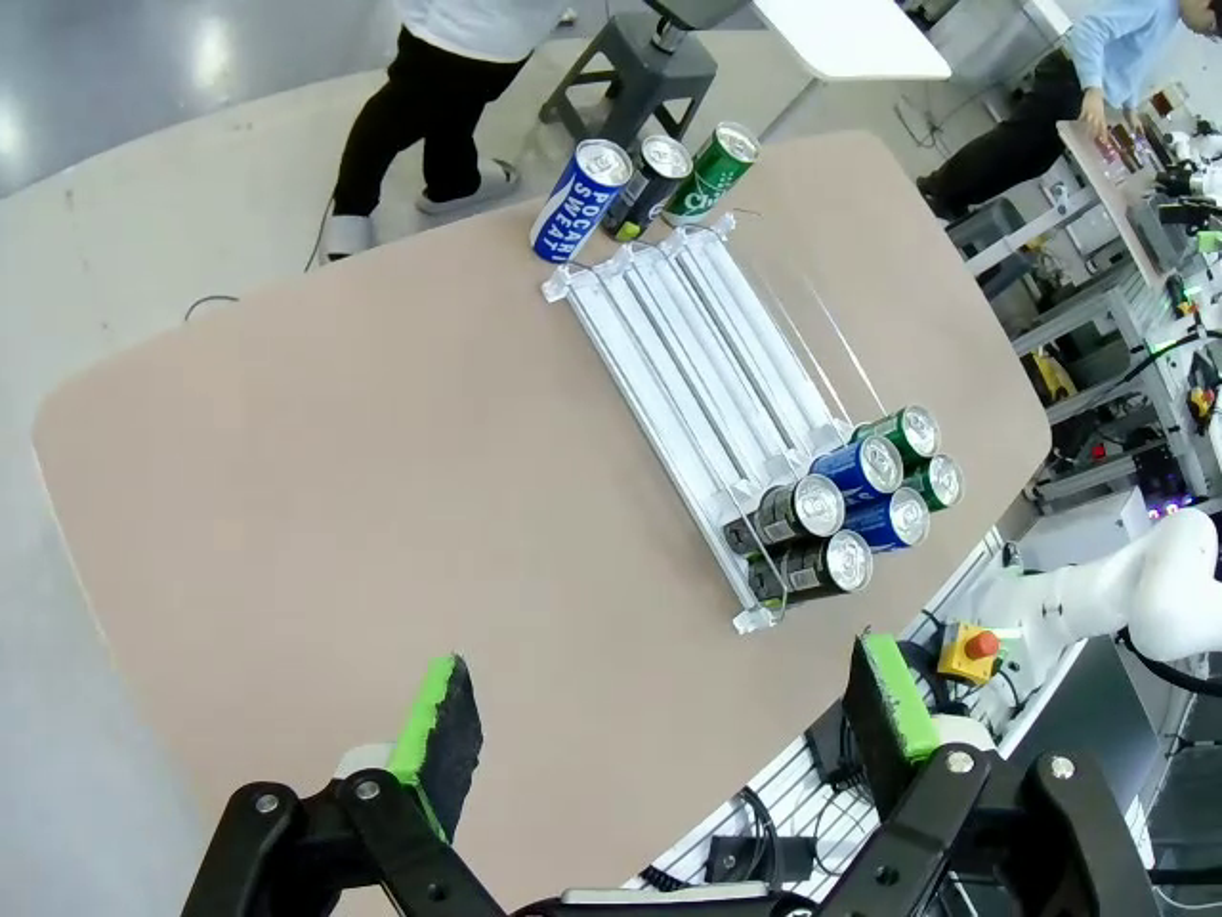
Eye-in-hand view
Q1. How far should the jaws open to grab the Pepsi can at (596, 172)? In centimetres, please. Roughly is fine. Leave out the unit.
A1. 5

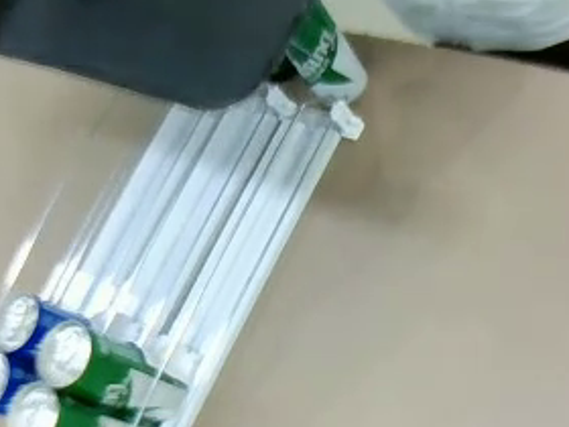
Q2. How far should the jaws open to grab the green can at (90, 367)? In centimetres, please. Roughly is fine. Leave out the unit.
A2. 5

